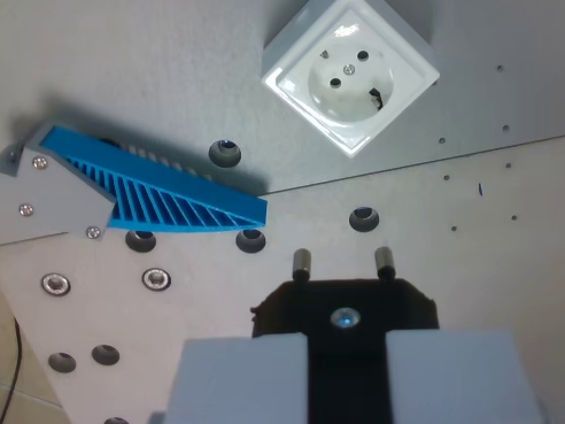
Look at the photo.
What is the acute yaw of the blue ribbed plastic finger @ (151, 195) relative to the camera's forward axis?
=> 73°.
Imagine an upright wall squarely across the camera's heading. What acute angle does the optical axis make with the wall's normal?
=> 58°.
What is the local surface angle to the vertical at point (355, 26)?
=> 86°.
